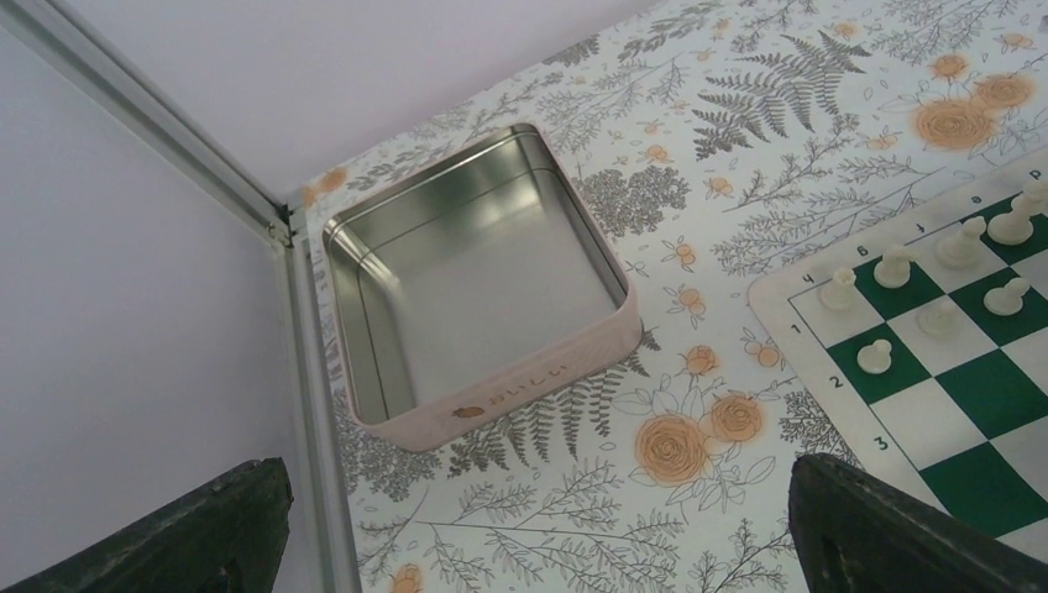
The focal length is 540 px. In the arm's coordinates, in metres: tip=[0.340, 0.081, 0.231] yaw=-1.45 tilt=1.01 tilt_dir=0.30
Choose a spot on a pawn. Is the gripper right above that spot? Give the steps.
Pawn: at (1002, 302)
Spot straight below the gripper: (658, 576)
Gap right in the picture ≈ 0.201 m
Gap up in the picture ≈ 0.128 m
Picture right, in the arm's axes = (cos(yaw), sin(yaw)) = (cos(-1.45), sin(-1.45)) = (0.121, -0.993)
Picture up, in the arm's axes = (-sin(yaw), cos(yaw)) = (0.993, 0.121)
Move = gap right * picture right + gap up * picture up = 0.201 * (0.121, -0.993) + 0.128 * (0.993, 0.121) = (0.151, -0.184) m
Goal = tip + move = (0.340, 0.081) + (0.151, -0.184) = (0.491, -0.103) m
Length of the move = sqrt(0.151^2 + (-0.184)^2) = 0.238 m
Lined up (within 0.02 m)? 0.238 >= 0.02, so no
